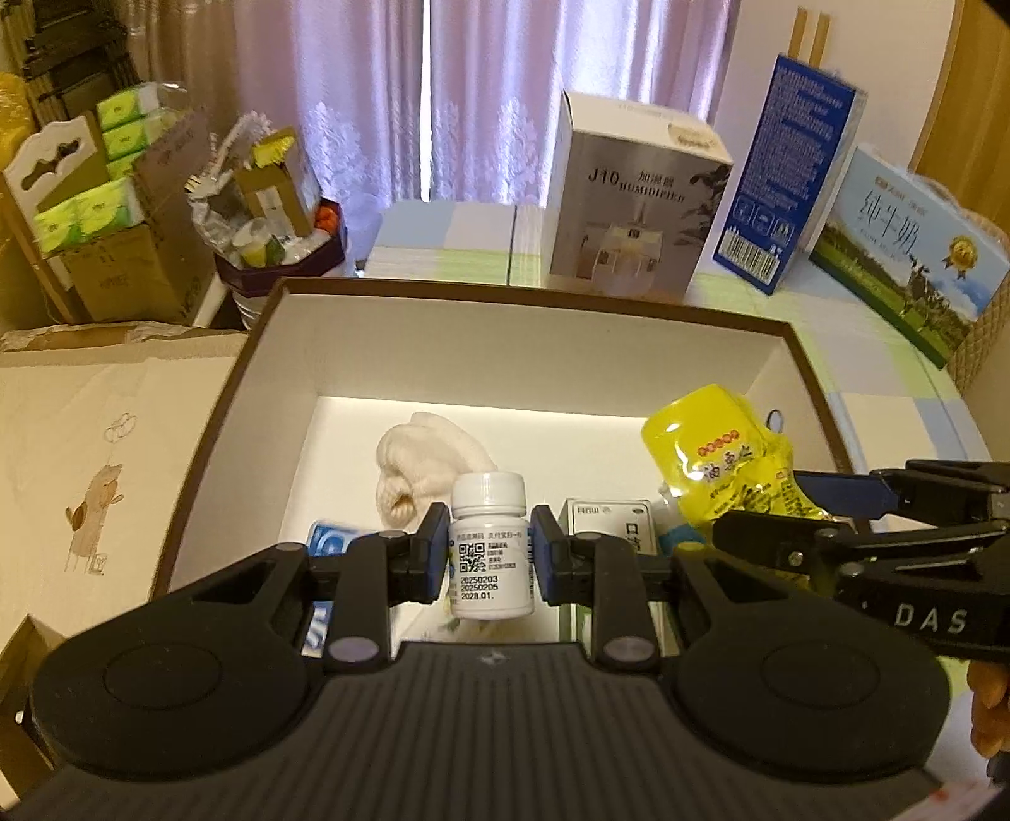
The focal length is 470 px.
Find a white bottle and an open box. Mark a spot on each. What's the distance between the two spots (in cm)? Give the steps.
White bottle: at (490, 549), depth: about 11.9 cm
Open box: at (442, 354), depth: about 29.4 cm
Difference across the image: about 7.5 cm
Depth difference = 29.4 - 11.9 = 17.5 cm
Total distance = sqrt(difference across the image^2 + depth difference^2) = sqrt(7.5^2 + 17.5^2) = 19.0 cm
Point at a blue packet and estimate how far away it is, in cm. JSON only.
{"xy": [331, 536], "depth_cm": 23.9}
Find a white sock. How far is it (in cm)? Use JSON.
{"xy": [429, 461], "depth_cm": 24.8}
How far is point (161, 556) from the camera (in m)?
0.146
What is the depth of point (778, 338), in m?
0.264
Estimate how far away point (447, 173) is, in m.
1.261
